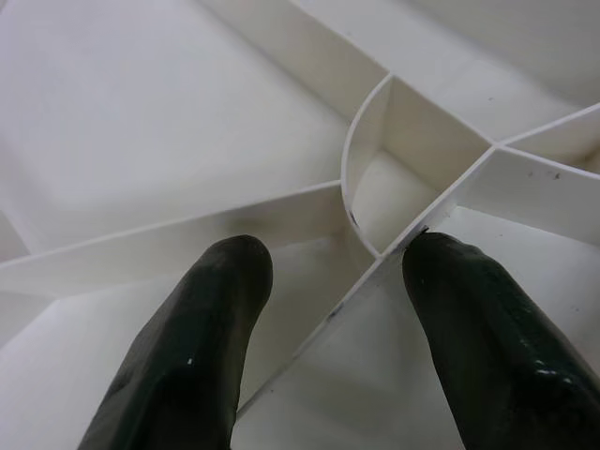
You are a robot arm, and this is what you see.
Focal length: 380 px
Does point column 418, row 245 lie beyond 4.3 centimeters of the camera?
Yes
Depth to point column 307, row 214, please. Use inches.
About 4 inches
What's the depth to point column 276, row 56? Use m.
About 0.16 meters
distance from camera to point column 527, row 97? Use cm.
About 13 centimeters
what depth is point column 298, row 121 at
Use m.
About 0.15 meters
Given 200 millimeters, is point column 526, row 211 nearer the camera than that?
Yes
